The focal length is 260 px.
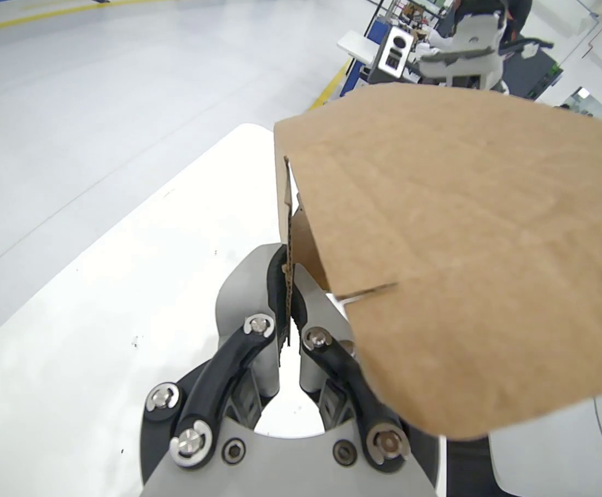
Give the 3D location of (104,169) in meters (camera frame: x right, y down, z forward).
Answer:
(-1.040, -0.425, 1.335)

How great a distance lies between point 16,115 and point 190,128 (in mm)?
971

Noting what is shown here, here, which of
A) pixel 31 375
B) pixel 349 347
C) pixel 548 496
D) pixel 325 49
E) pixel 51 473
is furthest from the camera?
pixel 325 49

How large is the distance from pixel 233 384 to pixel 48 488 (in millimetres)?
300

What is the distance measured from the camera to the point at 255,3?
4.617 metres

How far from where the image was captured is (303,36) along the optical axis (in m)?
4.175

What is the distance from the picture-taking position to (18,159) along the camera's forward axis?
45.93 inches

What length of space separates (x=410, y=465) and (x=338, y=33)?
6.059 metres

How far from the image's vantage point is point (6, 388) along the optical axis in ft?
0.715

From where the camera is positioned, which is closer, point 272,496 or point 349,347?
point 272,496

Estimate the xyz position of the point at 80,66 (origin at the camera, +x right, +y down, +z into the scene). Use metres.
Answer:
(-1.614, -1.344, 1.813)

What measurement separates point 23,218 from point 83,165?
1.390ft

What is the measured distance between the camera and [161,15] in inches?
115.95

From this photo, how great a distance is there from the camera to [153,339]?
30.5cm

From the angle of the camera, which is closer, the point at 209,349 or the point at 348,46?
the point at 209,349

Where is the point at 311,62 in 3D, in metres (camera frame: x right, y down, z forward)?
(0.137, -2.475, 3.603)

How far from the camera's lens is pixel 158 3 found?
3.148m

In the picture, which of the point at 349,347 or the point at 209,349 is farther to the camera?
the point at 209,349

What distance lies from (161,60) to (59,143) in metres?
1.436

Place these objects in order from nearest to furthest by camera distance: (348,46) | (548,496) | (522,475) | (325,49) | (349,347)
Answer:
(349,347) → (548,496) → (522,475) → (348,46) → (325,49)

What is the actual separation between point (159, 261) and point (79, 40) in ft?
9.505

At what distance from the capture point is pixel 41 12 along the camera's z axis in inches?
82.96

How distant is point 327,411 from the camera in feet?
0.272
